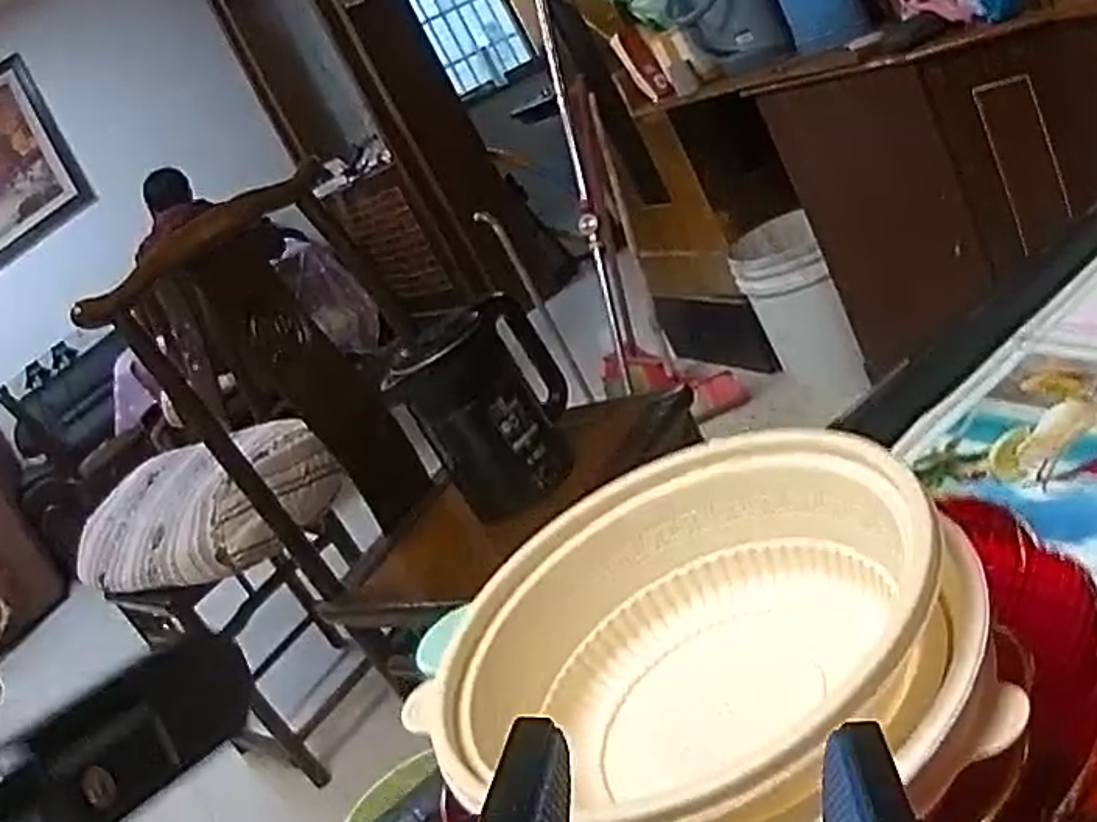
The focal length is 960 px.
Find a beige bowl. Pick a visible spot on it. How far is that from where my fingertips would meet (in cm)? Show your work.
Where the fingertips would meet: pixel (698, 786), depth ≈ 12.9 cm
Beige bowl: pixel (732, 603), depth ≈ 30.3 cm
Ahead = object depth - fingertip depth = 30.3 - 12.9 = 17.4 cm
Right of the fingertips ≈ 1.2 cm
Down from the fingertips ≈ -1.1 cm
Distance = √(ahead² + right² + down²) = √(17.4² + 1.2² + (-1.1)²) = 17.5 cm
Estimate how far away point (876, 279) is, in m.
1.839
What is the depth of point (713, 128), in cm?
212.9
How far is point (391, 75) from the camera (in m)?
3.440
